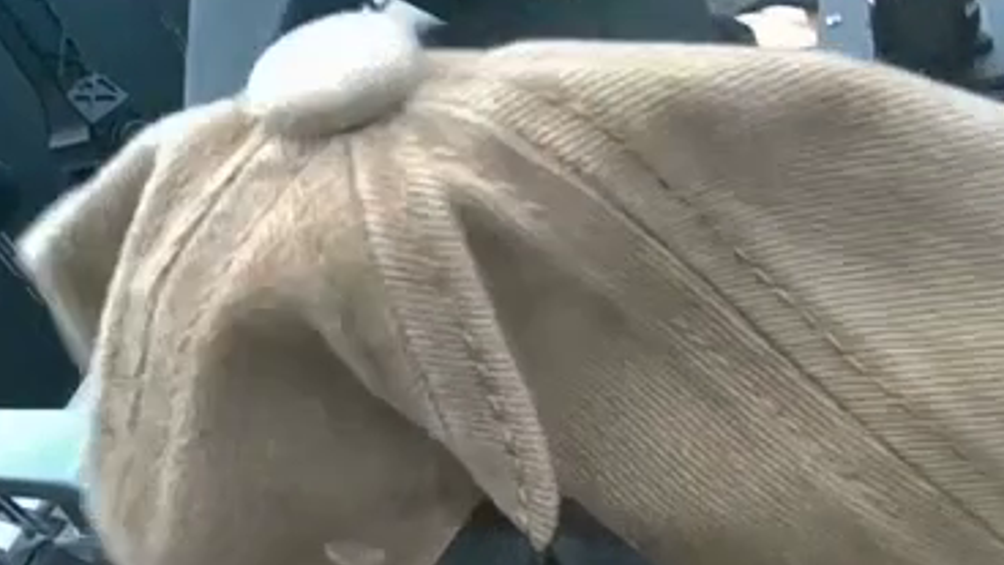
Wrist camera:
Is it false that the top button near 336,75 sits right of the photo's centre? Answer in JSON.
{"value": "yes"}

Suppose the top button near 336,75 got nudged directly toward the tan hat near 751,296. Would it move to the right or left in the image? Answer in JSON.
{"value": "right"}

